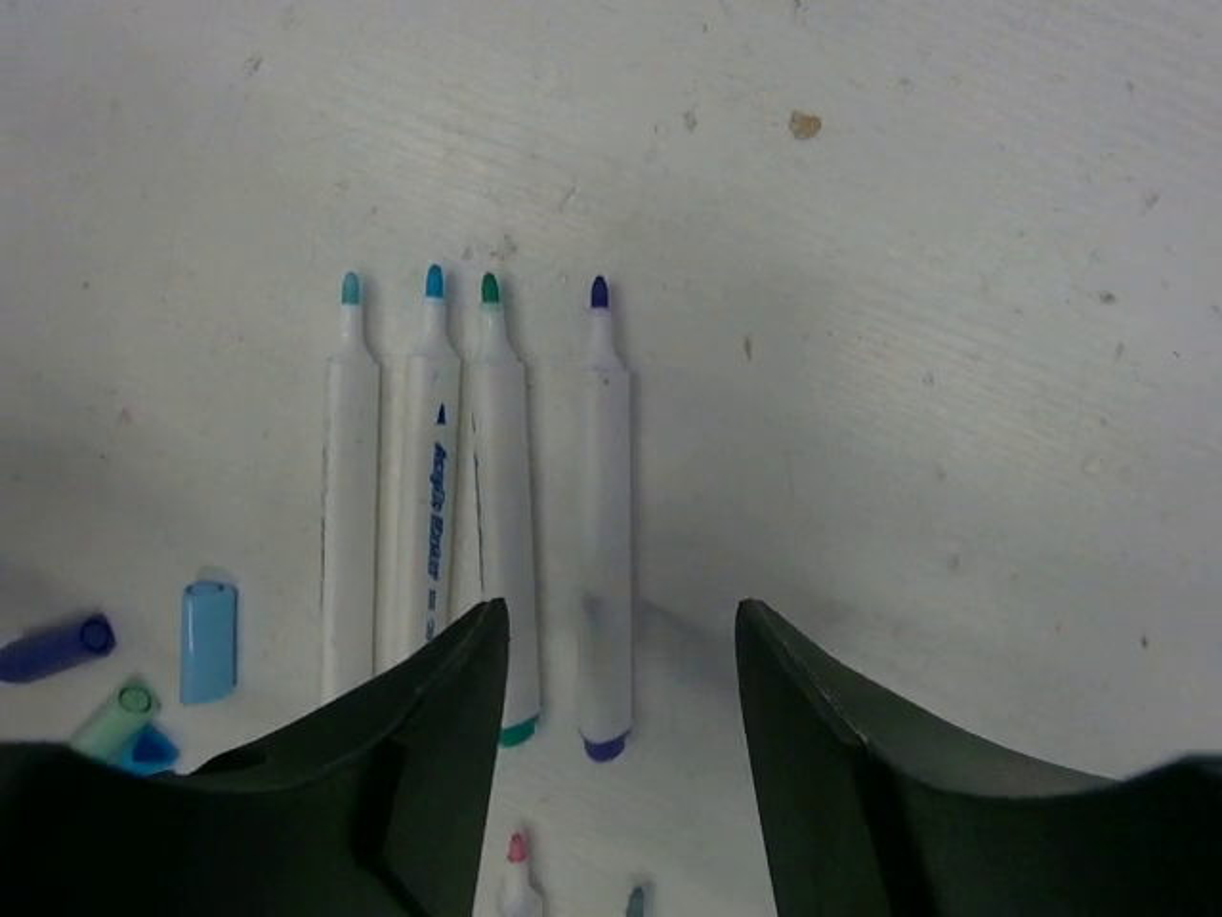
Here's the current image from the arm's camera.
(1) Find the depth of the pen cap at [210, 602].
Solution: Maybe 7.6 in.
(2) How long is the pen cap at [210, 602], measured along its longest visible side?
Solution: Best guess, 1.3 in.
